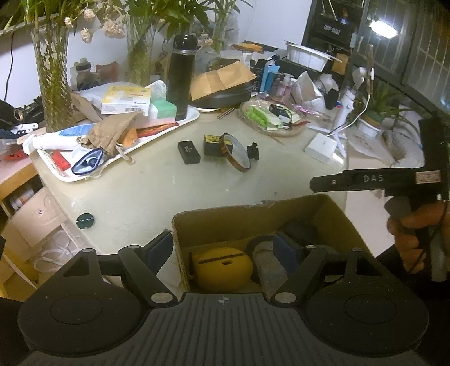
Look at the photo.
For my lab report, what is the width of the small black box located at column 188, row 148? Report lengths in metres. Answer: 0.036 metres
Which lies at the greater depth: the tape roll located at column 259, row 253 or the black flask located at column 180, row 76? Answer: the black flask
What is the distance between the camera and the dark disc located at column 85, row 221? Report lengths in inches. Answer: 10.5 inches
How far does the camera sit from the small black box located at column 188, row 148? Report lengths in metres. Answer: 0.435 metres
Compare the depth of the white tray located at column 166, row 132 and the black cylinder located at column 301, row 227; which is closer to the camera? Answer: the black cylinder
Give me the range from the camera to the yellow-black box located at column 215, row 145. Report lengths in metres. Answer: 0.395 metres
